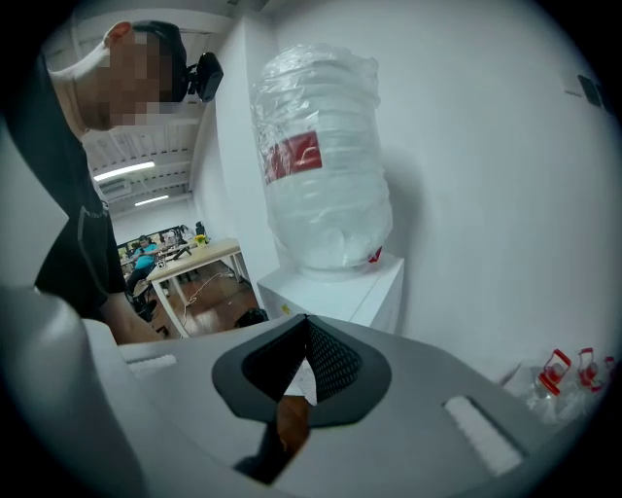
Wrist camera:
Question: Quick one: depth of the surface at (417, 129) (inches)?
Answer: Around 12.8 in

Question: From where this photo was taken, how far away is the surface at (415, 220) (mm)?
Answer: Around 431 mm

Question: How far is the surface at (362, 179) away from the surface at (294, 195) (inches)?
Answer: Around 4.2 in

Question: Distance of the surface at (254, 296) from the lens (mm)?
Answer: Around 1757 mm

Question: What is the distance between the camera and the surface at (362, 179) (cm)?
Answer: Around 20.5 cm

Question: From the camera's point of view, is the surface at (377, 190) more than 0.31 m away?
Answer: No

